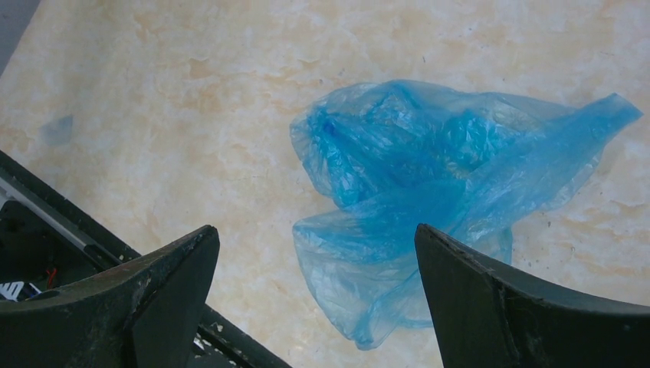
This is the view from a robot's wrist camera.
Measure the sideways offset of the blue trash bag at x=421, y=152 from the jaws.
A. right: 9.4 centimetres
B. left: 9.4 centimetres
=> A
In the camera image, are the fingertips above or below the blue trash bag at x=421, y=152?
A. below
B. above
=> A
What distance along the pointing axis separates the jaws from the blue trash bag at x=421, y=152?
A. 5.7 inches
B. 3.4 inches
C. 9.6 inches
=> A
